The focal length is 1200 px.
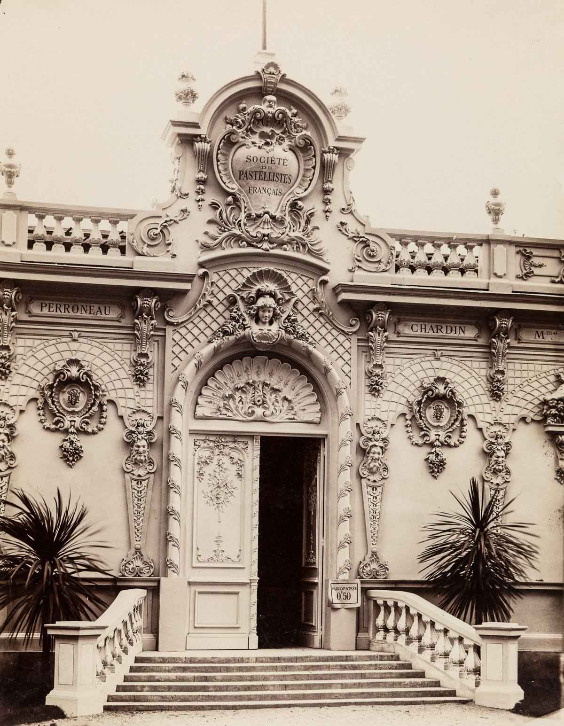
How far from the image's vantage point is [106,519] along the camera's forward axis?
1490 centimetres

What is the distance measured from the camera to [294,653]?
14242mm

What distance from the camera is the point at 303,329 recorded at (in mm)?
15656

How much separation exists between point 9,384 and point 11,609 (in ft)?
8.94

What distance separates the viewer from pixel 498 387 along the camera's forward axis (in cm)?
1630

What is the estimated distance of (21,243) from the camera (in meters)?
15.0

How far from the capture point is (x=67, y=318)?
15.2m

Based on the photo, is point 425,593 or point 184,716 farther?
point 425,593

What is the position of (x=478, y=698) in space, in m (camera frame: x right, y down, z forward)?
(2.13, 3.64, 13.08)

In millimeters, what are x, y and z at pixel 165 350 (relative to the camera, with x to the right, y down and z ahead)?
(-1489, -162, 15344)

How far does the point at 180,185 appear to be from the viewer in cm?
1561

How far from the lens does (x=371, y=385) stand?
15.9m

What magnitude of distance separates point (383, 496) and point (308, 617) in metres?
1.88

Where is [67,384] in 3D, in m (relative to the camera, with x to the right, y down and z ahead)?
(-2.68, 0.27, 15.09)

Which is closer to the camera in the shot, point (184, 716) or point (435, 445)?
point (184, 716)

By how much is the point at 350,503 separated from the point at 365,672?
244cm

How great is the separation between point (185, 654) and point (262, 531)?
13.4ft

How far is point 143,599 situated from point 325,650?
7.86ft

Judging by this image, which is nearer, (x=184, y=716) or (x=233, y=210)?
(x=184, y=716)

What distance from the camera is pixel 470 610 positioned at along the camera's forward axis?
15.7 metres

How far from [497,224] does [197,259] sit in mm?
4267
